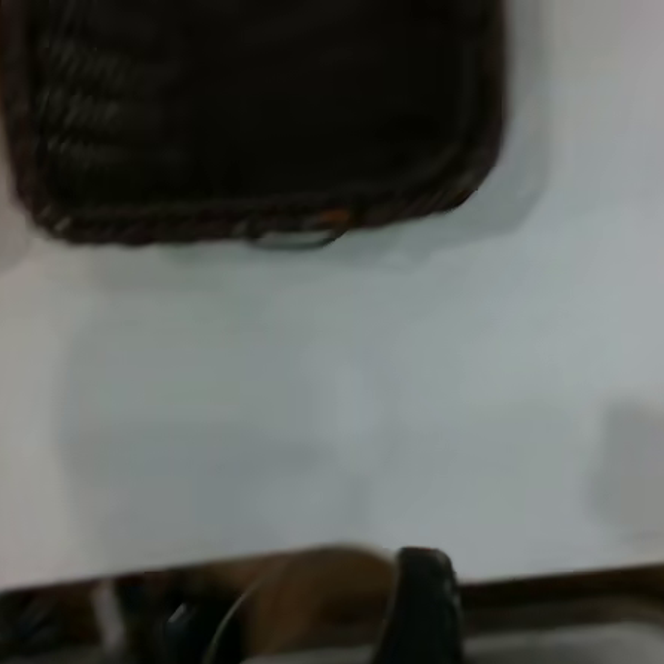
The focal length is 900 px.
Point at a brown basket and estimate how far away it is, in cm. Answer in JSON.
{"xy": [167, 119], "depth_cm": 43.7}
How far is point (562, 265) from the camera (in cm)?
39.3
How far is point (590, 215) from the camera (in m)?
0.389
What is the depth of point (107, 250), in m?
0.468
